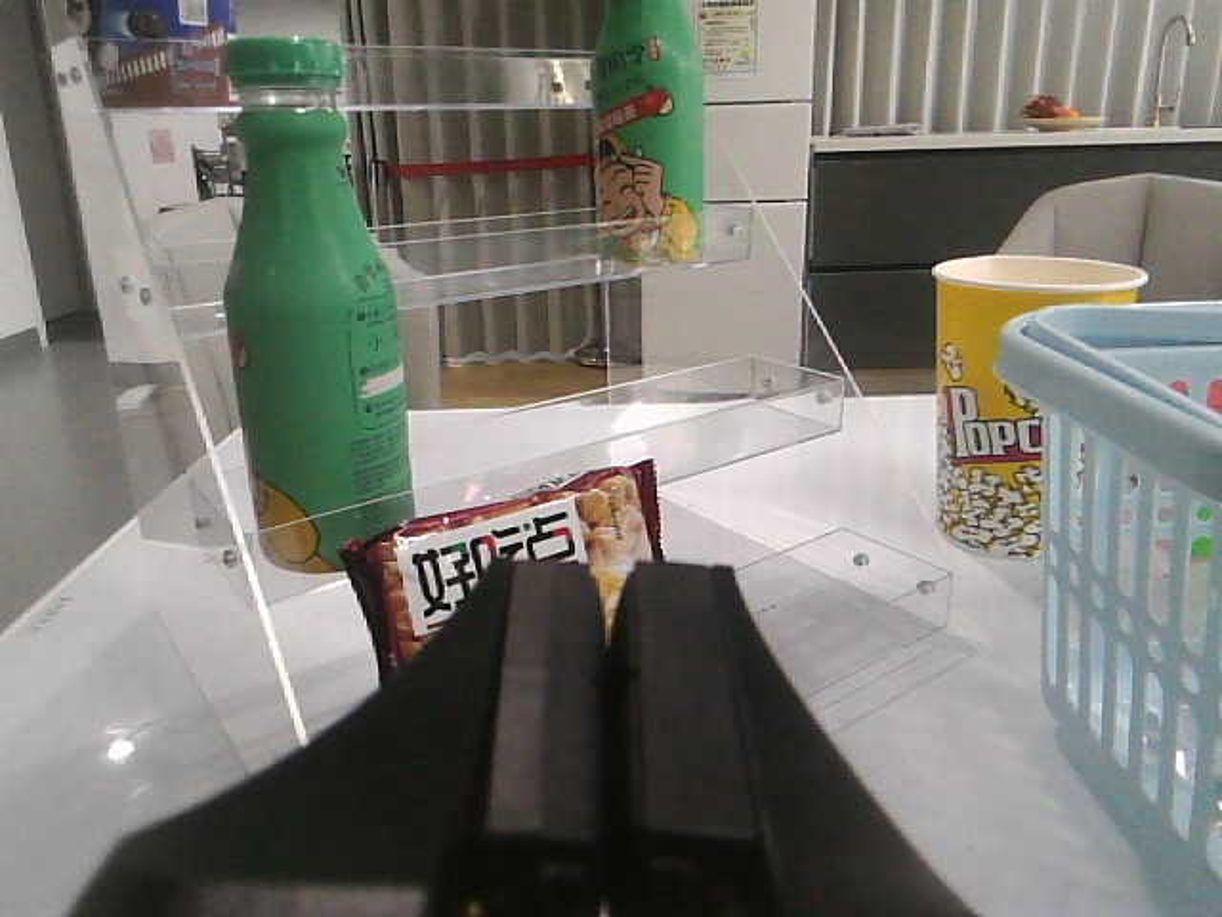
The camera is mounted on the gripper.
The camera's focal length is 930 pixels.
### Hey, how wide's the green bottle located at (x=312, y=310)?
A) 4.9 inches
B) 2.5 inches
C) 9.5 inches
B)

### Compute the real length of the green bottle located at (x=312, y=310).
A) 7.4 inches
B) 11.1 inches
A)

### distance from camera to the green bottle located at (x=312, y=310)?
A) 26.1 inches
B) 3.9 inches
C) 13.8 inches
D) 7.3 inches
C)

